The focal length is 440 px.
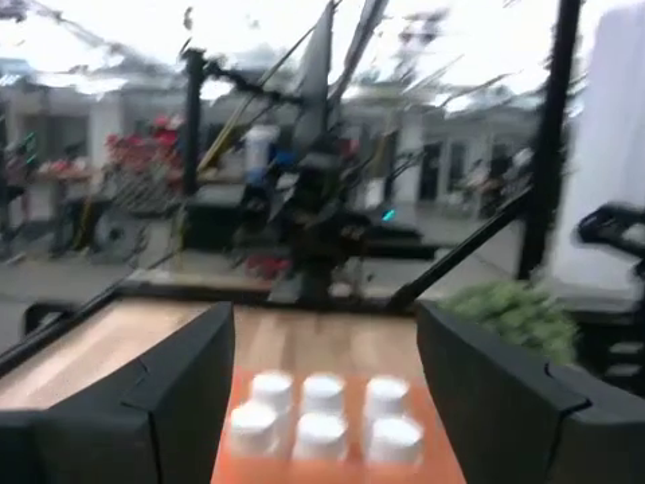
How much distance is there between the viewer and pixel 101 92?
350.5 cm

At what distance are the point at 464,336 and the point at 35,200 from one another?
166.19 inches

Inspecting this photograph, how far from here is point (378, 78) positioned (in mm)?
3820

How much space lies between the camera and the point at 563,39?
66.4 cm

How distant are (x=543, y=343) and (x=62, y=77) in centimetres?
401.8

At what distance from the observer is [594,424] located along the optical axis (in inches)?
2.22

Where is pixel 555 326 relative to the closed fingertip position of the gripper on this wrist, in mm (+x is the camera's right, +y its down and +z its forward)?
(253, 72, 384)

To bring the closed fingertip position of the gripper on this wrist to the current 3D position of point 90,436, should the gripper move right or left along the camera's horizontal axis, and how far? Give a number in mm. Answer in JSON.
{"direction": "left", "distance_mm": 24}

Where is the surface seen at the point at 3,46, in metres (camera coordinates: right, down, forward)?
(-2.521, -1.548, 3.227)

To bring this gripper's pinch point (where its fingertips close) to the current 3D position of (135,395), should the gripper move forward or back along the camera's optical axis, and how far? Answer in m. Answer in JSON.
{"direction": "back", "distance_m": 0.050}

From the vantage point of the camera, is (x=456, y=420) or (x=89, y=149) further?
(x=89, y=149)

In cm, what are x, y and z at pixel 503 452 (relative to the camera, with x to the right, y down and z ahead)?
(3.0, 3.5, 7.4)

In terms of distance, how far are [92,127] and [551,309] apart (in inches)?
154.43

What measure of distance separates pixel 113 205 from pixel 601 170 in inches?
140.62

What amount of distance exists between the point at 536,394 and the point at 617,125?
11.204 ft

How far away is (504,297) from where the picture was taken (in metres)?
0.483

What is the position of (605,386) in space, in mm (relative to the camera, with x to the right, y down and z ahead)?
(43, 22, 68)

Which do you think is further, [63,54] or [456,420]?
[63,54]

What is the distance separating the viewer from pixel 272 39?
334.4cm

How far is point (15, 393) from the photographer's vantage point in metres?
0.424

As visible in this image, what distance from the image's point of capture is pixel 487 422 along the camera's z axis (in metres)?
0.078

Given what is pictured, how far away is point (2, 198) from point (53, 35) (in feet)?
4.547

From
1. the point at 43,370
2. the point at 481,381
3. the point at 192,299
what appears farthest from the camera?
the point at 192,299

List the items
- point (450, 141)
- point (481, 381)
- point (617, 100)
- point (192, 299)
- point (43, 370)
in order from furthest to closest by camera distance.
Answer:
point (450, 141), point (617, 100), point (192, 299), point (43, 370), point (481, 381)

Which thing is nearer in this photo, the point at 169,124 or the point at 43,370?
the point at 43,370

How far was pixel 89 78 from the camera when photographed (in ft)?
11.295

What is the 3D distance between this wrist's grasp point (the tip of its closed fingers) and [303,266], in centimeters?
63.1
